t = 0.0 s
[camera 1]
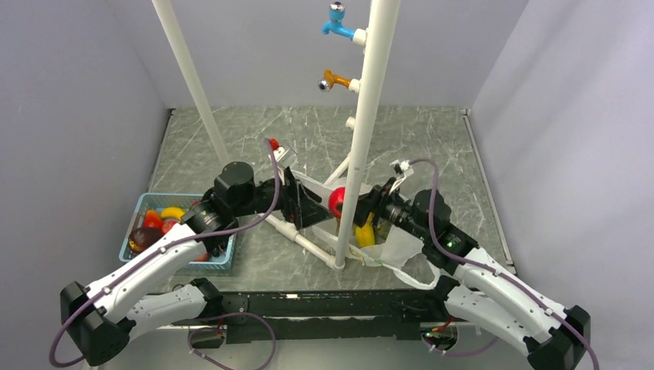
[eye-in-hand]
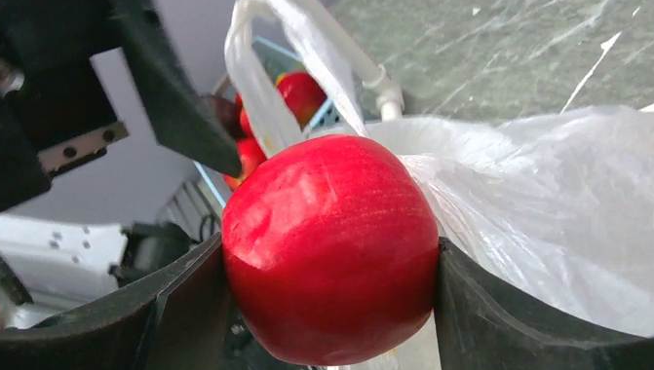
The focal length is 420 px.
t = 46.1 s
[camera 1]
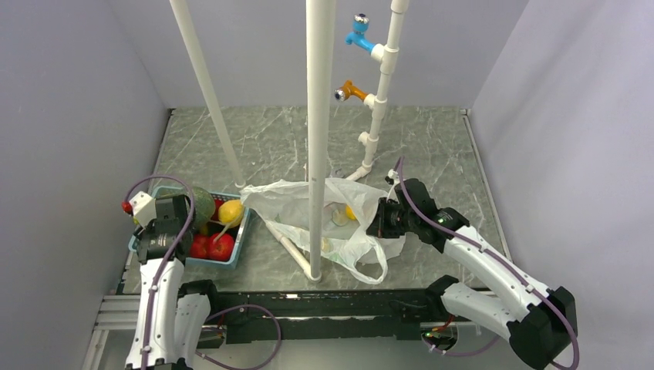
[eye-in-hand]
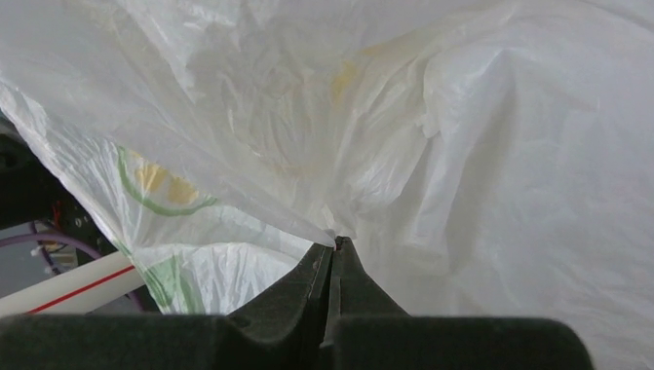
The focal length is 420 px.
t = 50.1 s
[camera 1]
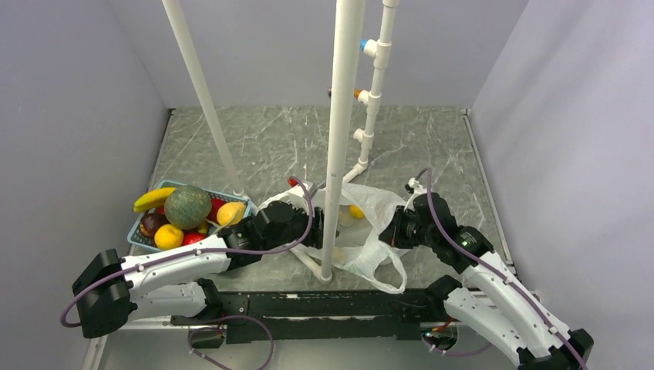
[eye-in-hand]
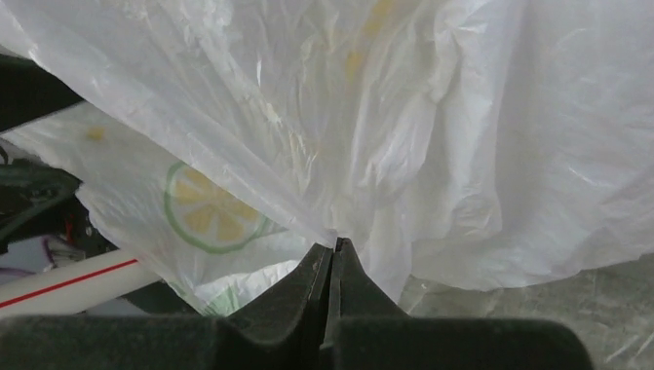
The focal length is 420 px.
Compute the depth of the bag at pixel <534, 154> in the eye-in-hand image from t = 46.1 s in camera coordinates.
204 millimeters
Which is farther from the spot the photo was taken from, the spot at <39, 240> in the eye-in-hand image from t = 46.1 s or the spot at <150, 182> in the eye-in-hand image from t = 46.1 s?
the spot at <39, 240> in the eye-in-hand image from t = 46.1 s
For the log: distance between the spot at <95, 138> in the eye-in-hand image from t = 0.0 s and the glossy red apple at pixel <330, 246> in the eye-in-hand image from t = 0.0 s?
165 millimeters
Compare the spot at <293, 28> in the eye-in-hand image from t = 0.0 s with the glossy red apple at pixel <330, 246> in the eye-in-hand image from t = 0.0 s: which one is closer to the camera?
the glossy red apple at pixel <330, 246> in the eye-in-hand image from t = 0.0 s
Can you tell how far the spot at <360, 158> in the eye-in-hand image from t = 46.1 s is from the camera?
222 millimeters
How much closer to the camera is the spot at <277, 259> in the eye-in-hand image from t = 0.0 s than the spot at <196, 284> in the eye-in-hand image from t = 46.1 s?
108 millimeters
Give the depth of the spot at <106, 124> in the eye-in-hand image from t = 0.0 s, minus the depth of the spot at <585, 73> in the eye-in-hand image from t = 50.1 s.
37 millimeters
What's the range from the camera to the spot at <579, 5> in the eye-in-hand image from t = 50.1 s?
190 millimeters
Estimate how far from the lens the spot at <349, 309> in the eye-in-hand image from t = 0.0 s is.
115 millimeters
